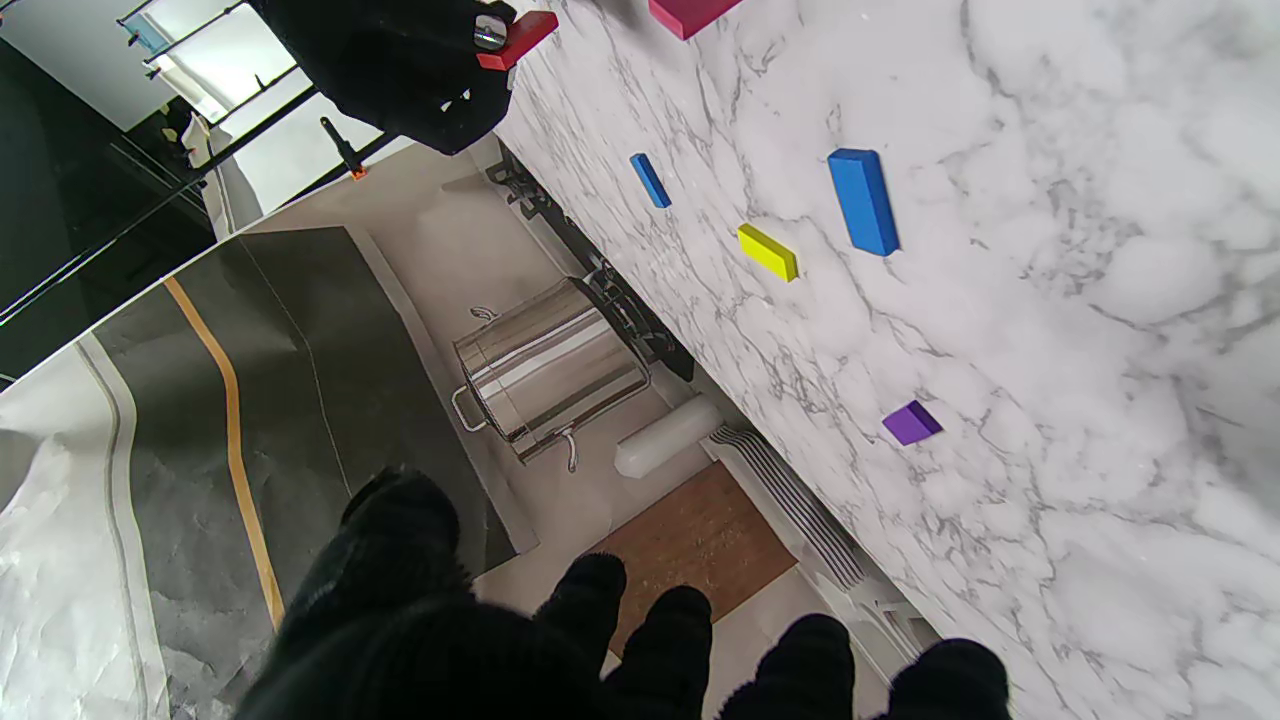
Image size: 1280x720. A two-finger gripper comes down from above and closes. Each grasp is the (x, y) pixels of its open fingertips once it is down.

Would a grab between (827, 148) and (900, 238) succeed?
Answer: No

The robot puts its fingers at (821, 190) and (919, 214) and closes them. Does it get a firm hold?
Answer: Yes

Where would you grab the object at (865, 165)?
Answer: [[828, 193], [909, 208]]

